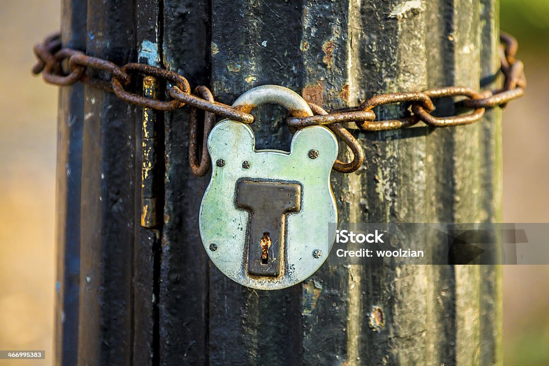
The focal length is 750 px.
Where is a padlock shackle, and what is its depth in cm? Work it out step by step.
Position in the image: (272, 97)
Endpoints: (238, 97), (307, 104)
Size in the image = √((307 − 238)² + (104 − 97)²) = 69 px
Real size ≈ 3.3 cm
Distance = focal length × real size ÷ size in the image = 750 × 3.3 ÷ 69 = 35.9 cm
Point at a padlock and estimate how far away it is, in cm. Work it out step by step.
Position in the image: (269, 199)
Endpoints: (265, 289), (274, 87)
Size in the image = √((274 − 265)² + (289 − 87)²) = 202 px
Real size ≈ 9.7 cm
Distance = focal length × real size ÷ size in the image = 750 × 9.7 ÷ 202 = 36.0 cm
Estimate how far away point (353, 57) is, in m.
0.36
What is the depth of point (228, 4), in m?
0.36
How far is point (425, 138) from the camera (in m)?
0.37
